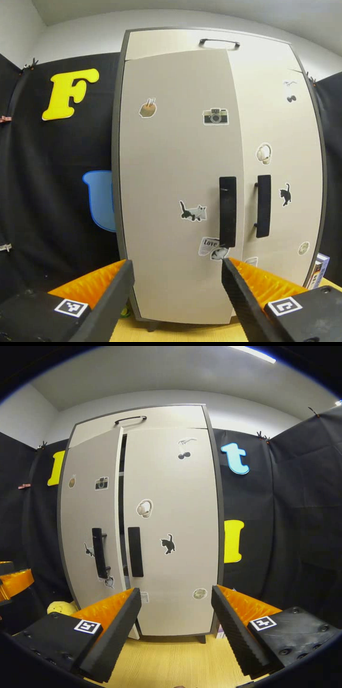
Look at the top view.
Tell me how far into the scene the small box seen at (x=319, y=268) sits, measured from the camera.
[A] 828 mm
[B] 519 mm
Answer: [B] 519 mm
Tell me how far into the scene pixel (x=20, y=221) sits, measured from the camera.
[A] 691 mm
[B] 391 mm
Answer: [A] 691 mm
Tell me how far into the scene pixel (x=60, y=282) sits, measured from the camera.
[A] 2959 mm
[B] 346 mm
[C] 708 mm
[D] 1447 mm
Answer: [C] 708 mm
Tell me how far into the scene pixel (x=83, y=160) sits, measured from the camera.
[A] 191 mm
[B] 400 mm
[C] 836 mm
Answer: [C] 836 mm
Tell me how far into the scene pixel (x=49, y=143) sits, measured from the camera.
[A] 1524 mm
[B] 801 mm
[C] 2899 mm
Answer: [B] 801 mm
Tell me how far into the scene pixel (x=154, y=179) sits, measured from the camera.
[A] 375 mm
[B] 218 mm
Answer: [A] 375 mm
